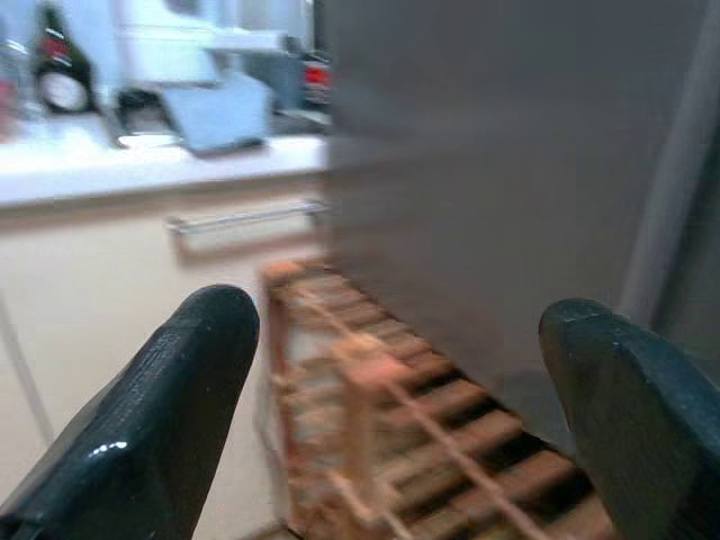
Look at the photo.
Need to know if the point at (627, 266) is further from the camera than the point at (596, 456).
1) Yes
2) No
1
What's the camera's distance to the point at (685, 231)?
1) 225 mm
2) 488 mm
1
How much distance separates the camera from the point at (96, 295)?
1) 803 mm
2) 358 mm
3) 536 mm
3
What's the depth to the point at (303, 309)?
1) 557 mm
2) 368 mm
1
depth of the point at (147, 362)
1) 66 mm
2) 41 mm
1
Depth of the point at (668, 123) from the viewer?
1) 212 mm
2) 446 mm
3) 101 mm
4) 48 mm
1
